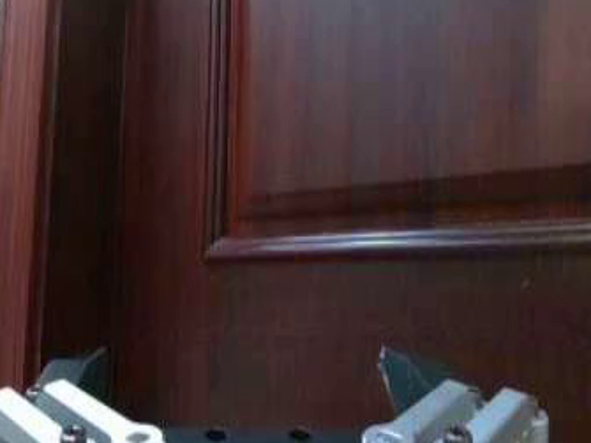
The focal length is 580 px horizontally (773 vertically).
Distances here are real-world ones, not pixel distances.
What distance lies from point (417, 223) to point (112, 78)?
1.117 ft

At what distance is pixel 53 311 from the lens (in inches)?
20.39

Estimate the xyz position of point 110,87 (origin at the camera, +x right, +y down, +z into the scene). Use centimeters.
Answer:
(-20.1, -11.0, 59.3)

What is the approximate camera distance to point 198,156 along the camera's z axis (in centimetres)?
56.5

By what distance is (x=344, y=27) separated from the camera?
1.691ft

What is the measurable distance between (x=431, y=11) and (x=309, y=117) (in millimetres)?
122

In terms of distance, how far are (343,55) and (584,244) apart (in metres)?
0.217

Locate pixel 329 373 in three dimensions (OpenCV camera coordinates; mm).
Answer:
(25, 93, 488)

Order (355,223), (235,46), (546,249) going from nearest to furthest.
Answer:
(546,249), (355,223), (235,46)

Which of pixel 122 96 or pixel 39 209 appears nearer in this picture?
pixel 39 209

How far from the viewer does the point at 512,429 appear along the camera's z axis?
15.1cm

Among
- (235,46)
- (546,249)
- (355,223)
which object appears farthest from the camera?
(235,46)

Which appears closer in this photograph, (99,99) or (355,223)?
(355,223)

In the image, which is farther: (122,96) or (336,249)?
(122,96)

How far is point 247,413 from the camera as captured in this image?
0.513 metres

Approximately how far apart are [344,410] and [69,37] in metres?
0.374

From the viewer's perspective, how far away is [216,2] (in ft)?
1.895

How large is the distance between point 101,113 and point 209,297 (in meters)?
0.190

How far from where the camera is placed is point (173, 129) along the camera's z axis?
0.582 metres

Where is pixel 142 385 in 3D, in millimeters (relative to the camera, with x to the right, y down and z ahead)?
(-155, 122, 563)

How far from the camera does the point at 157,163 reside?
0.585 m

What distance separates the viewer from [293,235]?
0.516 metres

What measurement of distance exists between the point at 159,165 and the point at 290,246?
0.166 metres
